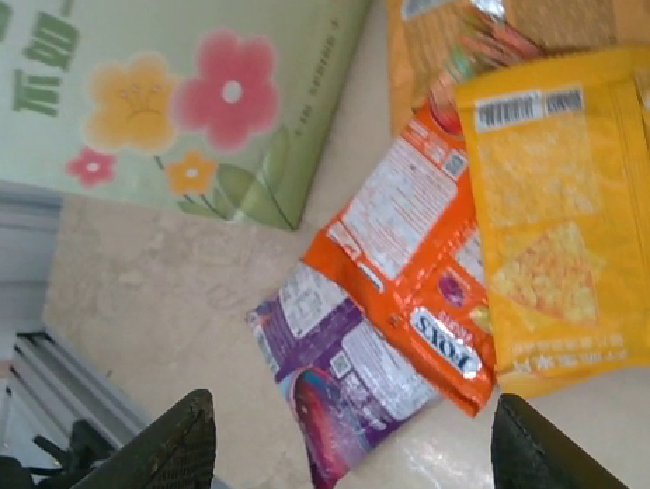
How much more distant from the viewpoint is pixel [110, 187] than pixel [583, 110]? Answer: Approximately 6.3 centimeters.
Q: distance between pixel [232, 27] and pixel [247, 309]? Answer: Approximately 21.8 centimeters.
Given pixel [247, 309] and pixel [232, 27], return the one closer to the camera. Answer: Pixel [232, 27].
